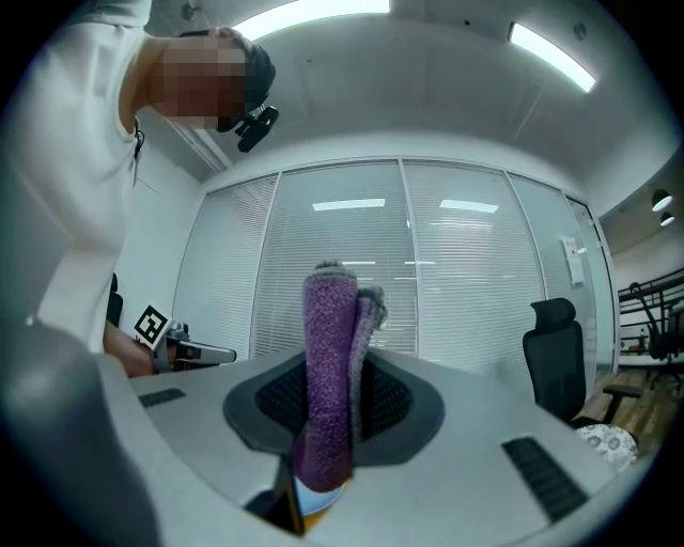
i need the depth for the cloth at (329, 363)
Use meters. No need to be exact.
Approximately 0.08 m.
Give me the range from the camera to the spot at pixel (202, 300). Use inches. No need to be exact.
44 in, roughly.
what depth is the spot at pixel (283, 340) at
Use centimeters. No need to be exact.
Close to 95 cm.
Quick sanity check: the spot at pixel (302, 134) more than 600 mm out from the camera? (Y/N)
Y
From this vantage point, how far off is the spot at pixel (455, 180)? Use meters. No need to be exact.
1.03 m.
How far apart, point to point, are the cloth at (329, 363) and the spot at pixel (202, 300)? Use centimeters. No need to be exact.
Straight line: 159 cm.
